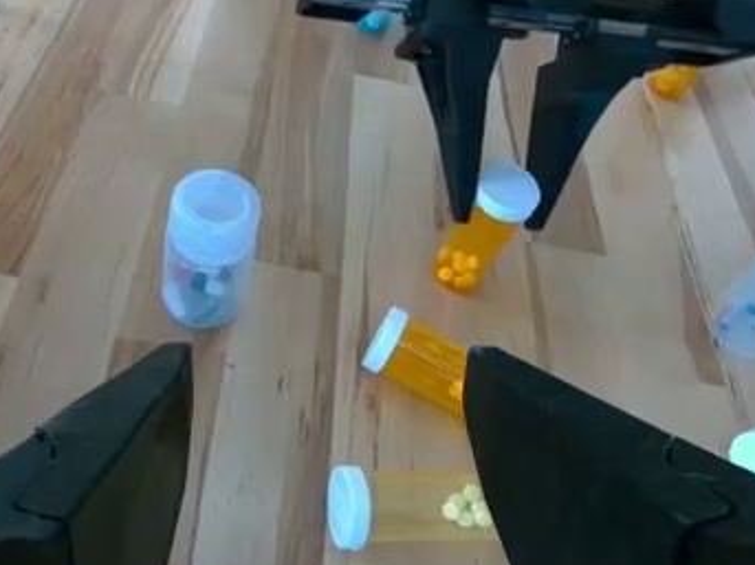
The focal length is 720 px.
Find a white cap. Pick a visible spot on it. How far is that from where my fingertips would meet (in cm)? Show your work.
Where the fingertips would meet: at (344, 381), depth ≈ 11.0 cm
White cap: at (348, 491), depth ≈ 23.4 cm
Ahead = object depth − fingertip depth = 23.4 − 11.0 = 12.4 cm
Right of the fingertips ≈ 1.3 cm
Down from the fingertips ≈ 5.8 cm
Straight-line distance = √(ahead² + right² + down²) = √(12.4² + 1.3² + 5.8²) = 13.8 cm
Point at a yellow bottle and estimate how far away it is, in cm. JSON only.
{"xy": [509, 194], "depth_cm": 27.8}
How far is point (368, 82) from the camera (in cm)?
39.9
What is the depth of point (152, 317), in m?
0.29
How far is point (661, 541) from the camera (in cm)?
6.1
